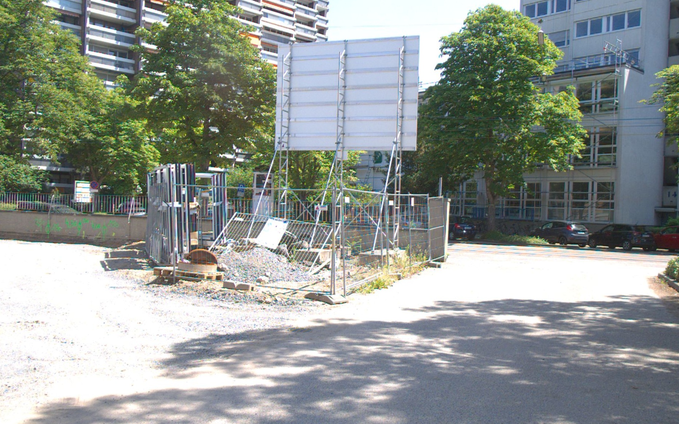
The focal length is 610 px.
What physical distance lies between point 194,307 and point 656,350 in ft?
22.3

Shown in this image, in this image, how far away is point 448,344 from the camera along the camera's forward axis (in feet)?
25.3

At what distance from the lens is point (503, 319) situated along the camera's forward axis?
31.1 feet

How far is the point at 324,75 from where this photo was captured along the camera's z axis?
20.8m

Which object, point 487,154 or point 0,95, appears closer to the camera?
point 0,95

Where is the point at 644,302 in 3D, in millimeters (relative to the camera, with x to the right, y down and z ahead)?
(5669, 1604, 11453)

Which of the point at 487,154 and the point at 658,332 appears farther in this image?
the point at 487,154

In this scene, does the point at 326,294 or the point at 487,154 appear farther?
the point at 487,154

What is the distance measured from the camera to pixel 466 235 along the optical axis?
3819cm

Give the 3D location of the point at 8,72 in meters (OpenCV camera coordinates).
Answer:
(-17.11, -6.87, 31.80)

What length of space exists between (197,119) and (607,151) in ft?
126

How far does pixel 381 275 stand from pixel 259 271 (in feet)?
9.07

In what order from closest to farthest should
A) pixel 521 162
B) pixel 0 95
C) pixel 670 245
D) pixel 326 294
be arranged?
1. pixel 326 294
2. pixel 0 95
3. pixel 670 245
4. pixel 521 162

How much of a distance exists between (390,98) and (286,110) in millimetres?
3691

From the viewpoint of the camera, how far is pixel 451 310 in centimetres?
1045

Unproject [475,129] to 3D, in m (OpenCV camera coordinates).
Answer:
(7.96, -4.61, 35.97)

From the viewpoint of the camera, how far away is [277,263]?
15136 millimetres

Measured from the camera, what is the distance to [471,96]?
3555cm

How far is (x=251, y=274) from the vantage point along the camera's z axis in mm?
13382

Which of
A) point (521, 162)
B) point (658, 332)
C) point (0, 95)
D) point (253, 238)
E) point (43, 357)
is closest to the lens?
point (43, 357)

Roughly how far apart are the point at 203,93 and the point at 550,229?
22897 millimetres

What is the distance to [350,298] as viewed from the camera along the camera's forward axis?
11590 millimetres

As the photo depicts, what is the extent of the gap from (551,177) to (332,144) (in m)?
30.4
